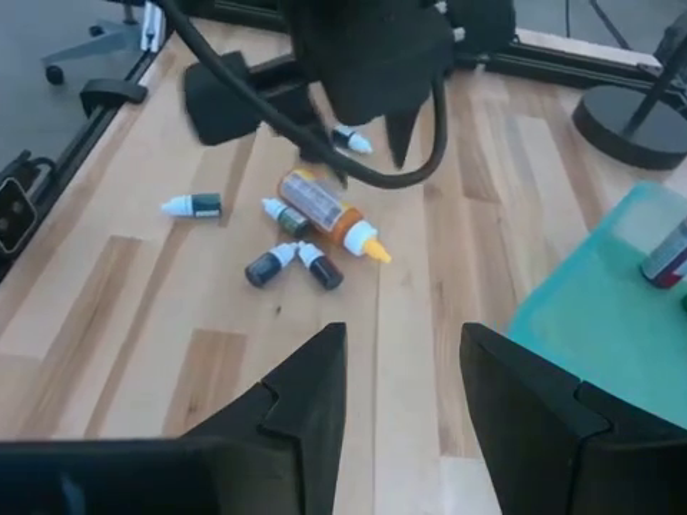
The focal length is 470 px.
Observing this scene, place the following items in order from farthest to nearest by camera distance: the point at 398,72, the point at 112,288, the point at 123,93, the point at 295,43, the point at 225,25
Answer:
the point at 225,25 > the point at 123,93 > the point at 112,288 > the point at 295,43 > the point at 398,72

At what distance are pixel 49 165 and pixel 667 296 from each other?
0.575 metres

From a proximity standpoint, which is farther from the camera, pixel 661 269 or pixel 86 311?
pixel 661 269

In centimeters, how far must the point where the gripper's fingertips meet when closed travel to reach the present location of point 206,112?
18.3

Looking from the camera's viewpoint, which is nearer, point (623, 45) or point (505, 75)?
point (505, 75)

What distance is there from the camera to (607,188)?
0.524m

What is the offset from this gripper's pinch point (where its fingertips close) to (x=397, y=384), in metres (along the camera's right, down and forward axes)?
(0.024, 0.072, 0.222)

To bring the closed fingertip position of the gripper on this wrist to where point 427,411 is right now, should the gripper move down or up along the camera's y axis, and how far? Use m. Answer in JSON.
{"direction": "down", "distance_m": 0.088}

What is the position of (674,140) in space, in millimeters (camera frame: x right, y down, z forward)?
(418, -147, 566)

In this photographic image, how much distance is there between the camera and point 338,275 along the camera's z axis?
0.367m

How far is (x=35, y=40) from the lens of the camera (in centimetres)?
207.3

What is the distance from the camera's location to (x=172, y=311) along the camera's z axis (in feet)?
1.130

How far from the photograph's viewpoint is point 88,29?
2197 millimetres

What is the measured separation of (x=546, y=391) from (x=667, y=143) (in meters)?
0.639

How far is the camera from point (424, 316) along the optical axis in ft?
1.221

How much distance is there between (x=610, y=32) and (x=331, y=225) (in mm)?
3632

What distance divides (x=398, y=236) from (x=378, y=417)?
17.2cm

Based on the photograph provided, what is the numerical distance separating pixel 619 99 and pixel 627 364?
0.414 meters

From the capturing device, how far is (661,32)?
3244mm

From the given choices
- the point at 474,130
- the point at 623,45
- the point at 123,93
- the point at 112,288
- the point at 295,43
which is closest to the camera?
the point at 295,43

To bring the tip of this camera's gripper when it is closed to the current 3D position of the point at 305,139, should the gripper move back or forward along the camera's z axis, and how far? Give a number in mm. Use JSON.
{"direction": "forward", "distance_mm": 163}

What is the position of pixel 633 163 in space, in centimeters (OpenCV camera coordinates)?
(36.1, -11.7, 56.2)

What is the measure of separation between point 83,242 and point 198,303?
0.358 ft

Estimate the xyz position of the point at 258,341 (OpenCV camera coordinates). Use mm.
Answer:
(-61, 61, 338)

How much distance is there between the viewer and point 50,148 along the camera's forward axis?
1655mm

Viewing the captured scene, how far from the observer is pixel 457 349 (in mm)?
356

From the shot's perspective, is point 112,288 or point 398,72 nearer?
point 398,72
